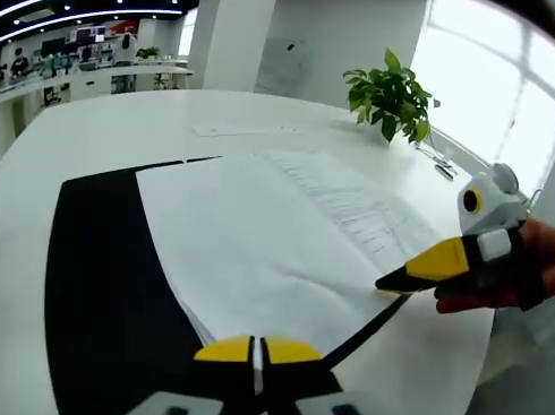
What's the z-distance of the spot at x=206, y=46 from the camera? Give it in centimeters. Reply in plain English.
That's 220.5 cm.
How far into the scene is the spot at x=97, y=67, counting from the camera? Give it in centimeters. Reply in plain English.
257.2 cm.
So how far away from us is the spot at x=365, y=261 in this picture? Give it in centimeters. Reply in plain English.
23.3 cm from the camera.
Depth ordering question: the spot at x=282, y=24 in front of the spot at x=238, y=300 relative to the camera?
no
How much distance separates the camera from the spot at x=355, y=233? Give it in centimeters. Reply in plain English.
Around 27.0 cm.
Please report the distance between the lens and the spot at x=430, y=370. Give it in centimeters. Reply in plain English.
I'd say 14.6 cm.
